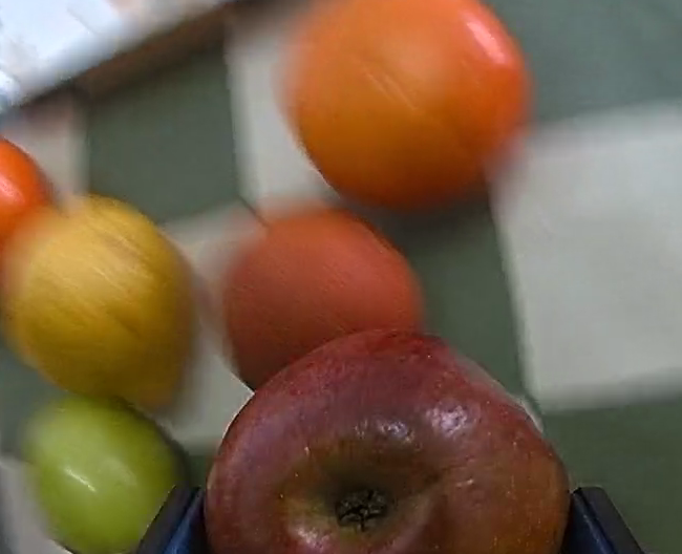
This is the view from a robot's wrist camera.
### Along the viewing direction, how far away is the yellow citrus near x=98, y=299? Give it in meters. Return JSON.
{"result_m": 0.185}

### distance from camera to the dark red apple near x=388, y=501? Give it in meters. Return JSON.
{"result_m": 0.092}

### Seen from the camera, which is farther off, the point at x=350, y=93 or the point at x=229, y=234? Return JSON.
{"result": "point at x=229, y=234"}

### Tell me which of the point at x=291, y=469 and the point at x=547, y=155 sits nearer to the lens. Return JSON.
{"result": "point at x=291, y=469"}

